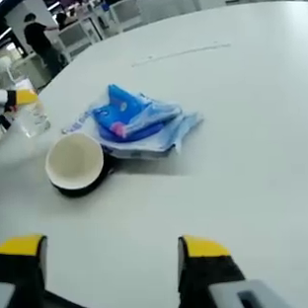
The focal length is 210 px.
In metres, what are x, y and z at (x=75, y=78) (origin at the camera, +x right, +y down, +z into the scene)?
(-0.285, -0.285, 0.697)

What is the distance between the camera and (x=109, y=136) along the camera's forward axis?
0.979 ft

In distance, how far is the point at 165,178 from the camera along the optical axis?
10.01 inches

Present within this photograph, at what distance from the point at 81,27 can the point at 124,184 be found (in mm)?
3066

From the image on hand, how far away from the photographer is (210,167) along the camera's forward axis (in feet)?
0.797

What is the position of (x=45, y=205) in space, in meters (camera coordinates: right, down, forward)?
(-0.162, 0.082, 0.280)

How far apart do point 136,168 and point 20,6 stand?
609.2 cm

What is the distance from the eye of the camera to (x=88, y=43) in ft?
8.816

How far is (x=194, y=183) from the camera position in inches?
9.26

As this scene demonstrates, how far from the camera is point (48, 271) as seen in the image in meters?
0.198

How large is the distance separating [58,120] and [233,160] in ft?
1.383

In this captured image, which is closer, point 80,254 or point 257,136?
point 80,254

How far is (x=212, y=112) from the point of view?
12.16 inches

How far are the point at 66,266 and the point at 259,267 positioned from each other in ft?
0.669

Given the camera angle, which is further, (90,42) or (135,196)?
(90,42)

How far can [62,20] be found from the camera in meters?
2.364

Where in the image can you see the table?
(298, 124)

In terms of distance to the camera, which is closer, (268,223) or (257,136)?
(268,223)
